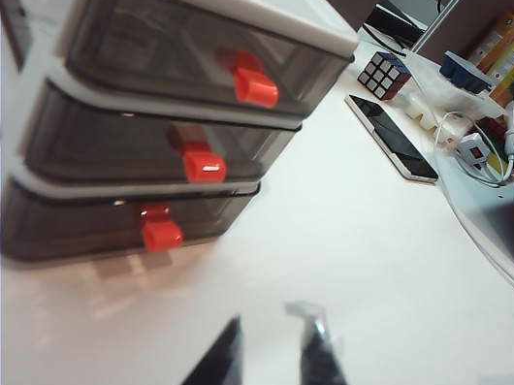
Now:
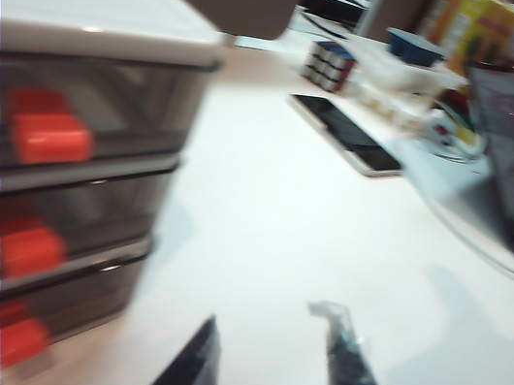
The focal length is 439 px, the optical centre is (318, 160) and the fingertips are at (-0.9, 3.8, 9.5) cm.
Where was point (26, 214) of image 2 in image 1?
[200, 139]
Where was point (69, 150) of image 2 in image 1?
[265, 99]
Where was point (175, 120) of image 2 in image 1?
[309, 92]
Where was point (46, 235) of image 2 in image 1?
[218, 158]
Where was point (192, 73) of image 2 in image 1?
[333, 60]
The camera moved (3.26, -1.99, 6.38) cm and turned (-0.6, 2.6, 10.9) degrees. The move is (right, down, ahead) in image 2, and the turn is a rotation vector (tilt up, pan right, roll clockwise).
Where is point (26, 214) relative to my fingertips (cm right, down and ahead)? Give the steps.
In image 1: (200, 139)
Lens distortion: small
With the camera's turn undone = (200, 139) rotated by (0.6, -2.6, -10.9) degrees = (176, 159)
Disparity in x = 176 - 26 = 150 px
Pixels from centre = 176 - 318 = -142 px
Depth = (focal length · move right - pixels from centre · move ahead) / disparity = (439 · 3.26 - (-142) · 6.38) / 150 = (1431.14 - (-905.96)) / 150 = 2337.1 / 150 = 15.6 cm
Right of the camera = (x - centre x) · depth / focal length = (26 - 318) · 15.6 / 439 = -10.4 cm
Down from the camera = (y - centre y) · depth / focal length = (214 - 160) · 15.6 / 439 = 1.9 cm
Offset = (right, down, depth) - fingertips = (-10.4, 1.9, 15.6) - (-0.9, 3.8, 9.5) = (-9.5, -1.9, 6.1) cm
Between the fingers? no
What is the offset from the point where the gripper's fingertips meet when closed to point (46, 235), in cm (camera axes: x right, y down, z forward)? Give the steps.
In image 1: (218, 158)
Lens distortion: small
With the camera's turn undone = (218, 158) rotated by (0.6, -2.6, -10.9) degrees = (198, 174)
Disparity in x = 198 - 46 = 152 px
Pixels from centre = 198 - 318 = -120 px
Depth = (focal length · move right - pixels from centre · move ahead) / disparity = (439 · 3.26 - (-120) · 6.38) / 152 = (1431.14 - (-765.6)) / 152 = 2196.74 / 152 = 14.5 cm
Right of the camera = (x - centre x) · depth / focal length = (46 - 318) · 14.5 / 439 = -9.0 cm
Down from the camera = (y - centre y) · depth / focal length = (235 - 160) · 14.5 / 439 = 2.5 cm
Offset = (right, down, depth) - fingertips = (-9.0, 2.5, 14.5) - (-0.9, 3.8, 9.5) = (-8.1, -1.3, 5.0) cm
Between the fingers? no
